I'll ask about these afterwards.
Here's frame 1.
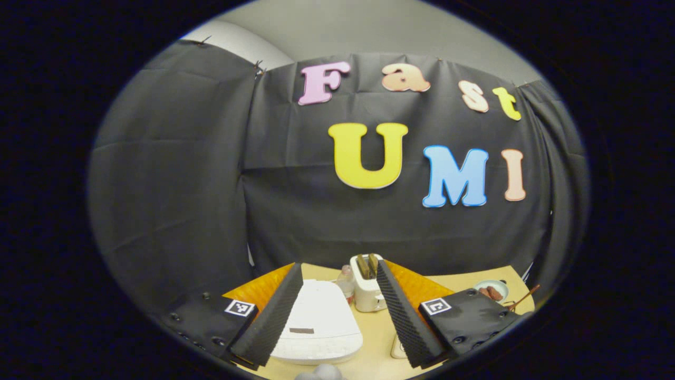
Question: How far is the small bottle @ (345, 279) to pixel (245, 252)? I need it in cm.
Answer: 57.7cm

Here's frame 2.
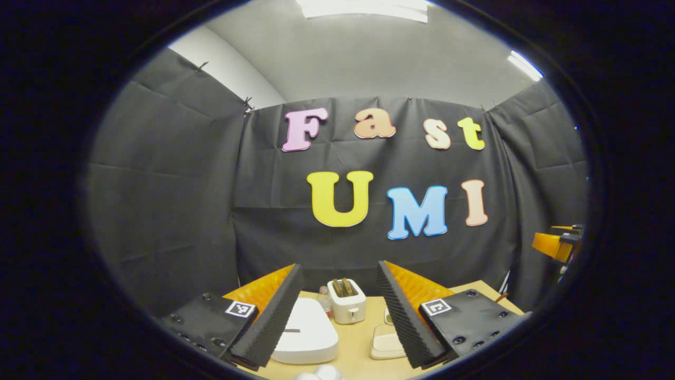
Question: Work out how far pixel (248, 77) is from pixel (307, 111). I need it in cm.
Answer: 176.0cm

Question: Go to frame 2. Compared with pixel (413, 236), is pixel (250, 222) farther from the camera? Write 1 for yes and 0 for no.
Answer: 1

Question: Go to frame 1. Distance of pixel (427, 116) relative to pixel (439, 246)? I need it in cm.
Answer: 48.6cm

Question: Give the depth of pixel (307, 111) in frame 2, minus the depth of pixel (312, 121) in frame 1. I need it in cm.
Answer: 17.0cm

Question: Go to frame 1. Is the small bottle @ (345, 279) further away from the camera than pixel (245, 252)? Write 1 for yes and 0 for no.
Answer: 0

